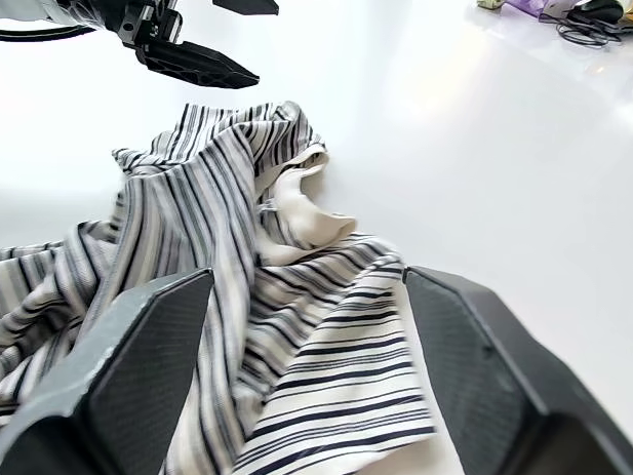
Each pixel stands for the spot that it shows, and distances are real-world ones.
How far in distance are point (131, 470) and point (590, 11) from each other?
3.575ft

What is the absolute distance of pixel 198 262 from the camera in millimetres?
216

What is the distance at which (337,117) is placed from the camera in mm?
374

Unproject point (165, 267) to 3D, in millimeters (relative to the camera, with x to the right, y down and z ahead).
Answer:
(-104, 21, 212)

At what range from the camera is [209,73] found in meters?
0.24

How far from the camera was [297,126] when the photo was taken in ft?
1.02

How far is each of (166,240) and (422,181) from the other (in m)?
0.24

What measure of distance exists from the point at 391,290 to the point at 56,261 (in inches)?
8.74

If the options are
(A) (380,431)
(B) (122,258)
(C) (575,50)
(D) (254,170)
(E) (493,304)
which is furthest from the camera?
(C) (575,50)

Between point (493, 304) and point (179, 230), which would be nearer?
point (493, 304)

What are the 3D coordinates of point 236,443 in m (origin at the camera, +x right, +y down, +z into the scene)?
(-0.041, 0.105, 0.153)

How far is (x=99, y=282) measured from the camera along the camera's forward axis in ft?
0.66

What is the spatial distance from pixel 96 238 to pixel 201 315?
18.0 centimetres

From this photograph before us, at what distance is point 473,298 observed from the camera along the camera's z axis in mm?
69

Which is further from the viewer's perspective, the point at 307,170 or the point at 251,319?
the point at 307,170

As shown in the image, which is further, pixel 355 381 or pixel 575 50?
pixel 575 50

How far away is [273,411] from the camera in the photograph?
0.16m

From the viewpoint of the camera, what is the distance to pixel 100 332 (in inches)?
2.39

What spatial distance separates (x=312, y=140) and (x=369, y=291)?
179 mm

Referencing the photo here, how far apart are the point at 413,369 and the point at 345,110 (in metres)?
0.31

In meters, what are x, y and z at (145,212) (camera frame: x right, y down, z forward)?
(-0.121, -0.017, 0.221)

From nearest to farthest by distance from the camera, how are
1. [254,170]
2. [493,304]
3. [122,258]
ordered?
[493,304]
[122,258]
[254,170]

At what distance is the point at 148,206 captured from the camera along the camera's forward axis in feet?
0.73
